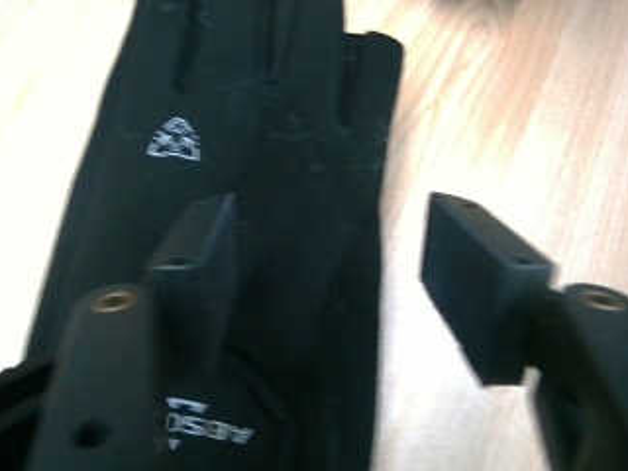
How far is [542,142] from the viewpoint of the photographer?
179 mm

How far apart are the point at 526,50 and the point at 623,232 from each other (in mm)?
90

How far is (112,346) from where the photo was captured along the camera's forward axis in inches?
2.44

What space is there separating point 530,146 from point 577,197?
2.7 cm

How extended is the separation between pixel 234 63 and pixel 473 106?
10.1cm

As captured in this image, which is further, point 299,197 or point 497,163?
point 497,163

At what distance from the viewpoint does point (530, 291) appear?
0.076m

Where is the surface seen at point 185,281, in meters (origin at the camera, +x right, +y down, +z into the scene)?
(-0.023, 0.008, 0.075)

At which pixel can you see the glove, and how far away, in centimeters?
[220,148], 15.5 centimeters

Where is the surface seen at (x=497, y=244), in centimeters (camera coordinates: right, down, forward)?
(3.5, 0.2, 8.2)

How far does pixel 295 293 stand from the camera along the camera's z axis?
133 millimetres

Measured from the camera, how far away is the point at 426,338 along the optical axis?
0.147m

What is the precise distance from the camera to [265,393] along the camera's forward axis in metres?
0.119

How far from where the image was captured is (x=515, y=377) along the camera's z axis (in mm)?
83

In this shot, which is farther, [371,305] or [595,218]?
[595,218]

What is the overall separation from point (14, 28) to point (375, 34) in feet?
0.492

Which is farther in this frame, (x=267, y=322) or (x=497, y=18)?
(x=497, y=18)

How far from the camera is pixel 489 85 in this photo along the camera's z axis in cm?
18.5
